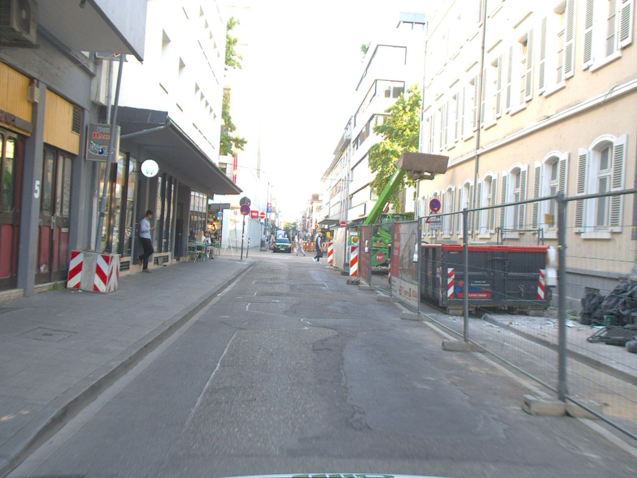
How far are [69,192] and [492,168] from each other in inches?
603

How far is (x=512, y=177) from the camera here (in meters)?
21.4

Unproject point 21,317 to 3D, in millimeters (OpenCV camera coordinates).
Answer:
(-4263, 1068, 9167)

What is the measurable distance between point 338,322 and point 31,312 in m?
5.19

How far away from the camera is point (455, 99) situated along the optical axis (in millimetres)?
29891

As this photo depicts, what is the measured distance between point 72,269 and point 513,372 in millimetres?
8912

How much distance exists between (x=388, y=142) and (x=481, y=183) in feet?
94.7

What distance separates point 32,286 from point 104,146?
3683 mm

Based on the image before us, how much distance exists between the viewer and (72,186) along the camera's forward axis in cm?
1340

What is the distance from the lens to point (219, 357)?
8129 mm

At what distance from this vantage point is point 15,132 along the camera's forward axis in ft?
34.0

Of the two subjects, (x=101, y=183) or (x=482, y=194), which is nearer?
(x=101, y=183)

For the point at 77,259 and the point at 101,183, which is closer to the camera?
the point at 77,259

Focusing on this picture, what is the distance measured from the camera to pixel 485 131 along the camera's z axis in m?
24.3

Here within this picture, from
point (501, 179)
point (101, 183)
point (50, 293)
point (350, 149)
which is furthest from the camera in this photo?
point (350, 149)

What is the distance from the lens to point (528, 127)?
19759mm

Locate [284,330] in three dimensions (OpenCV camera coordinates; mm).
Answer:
(-558, 1460, 10708)

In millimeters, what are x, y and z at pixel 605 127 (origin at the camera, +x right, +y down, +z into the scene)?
(6706, -2483, 15121)

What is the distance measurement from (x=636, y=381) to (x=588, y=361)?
4.35 ft

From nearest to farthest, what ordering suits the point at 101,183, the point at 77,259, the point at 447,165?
the point at 77,259, the point at 101,183, the point at 447,165

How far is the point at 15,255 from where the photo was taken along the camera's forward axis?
10.8 meters

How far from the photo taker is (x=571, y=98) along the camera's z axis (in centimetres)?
1702

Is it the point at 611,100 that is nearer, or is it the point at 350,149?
the point at 611,100
